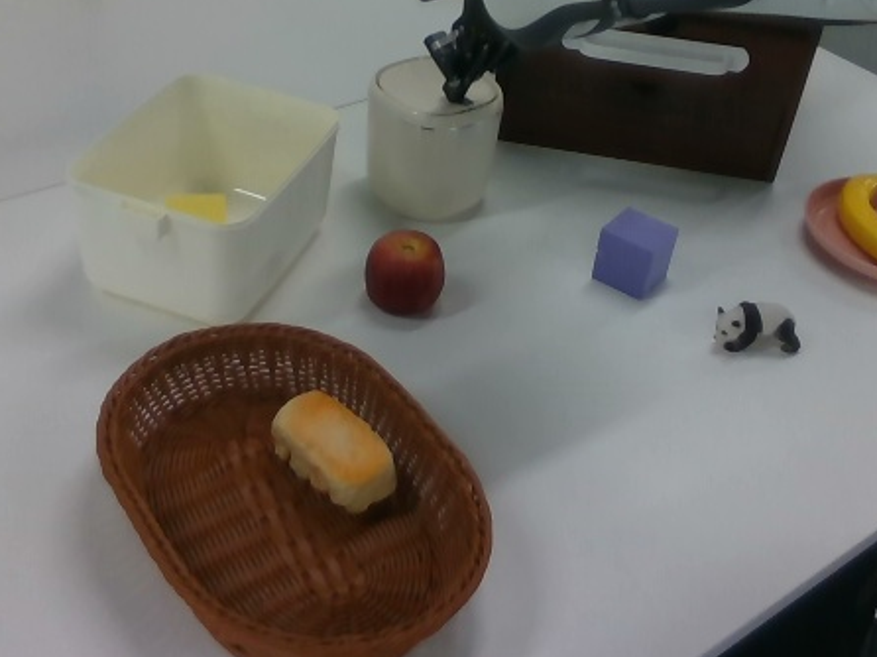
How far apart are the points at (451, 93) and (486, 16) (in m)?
0.139
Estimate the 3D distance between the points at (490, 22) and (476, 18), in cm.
1.5
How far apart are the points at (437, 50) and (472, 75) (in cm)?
8.1
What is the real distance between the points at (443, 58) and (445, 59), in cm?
0.8
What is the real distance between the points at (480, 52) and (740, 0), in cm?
39.0
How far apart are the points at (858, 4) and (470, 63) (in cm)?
46.8
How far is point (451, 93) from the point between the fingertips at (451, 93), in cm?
1.6
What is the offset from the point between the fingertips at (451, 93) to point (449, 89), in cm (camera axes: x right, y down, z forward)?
-0.3, -0.2, -2.3
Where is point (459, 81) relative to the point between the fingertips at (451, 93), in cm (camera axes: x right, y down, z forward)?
0.7, -1.0, -3.0
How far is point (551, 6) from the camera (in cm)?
89.9
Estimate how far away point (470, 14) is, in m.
1.120
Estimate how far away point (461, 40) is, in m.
1.139
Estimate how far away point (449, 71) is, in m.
1.176
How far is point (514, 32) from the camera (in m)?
0.937
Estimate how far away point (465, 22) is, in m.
1.131
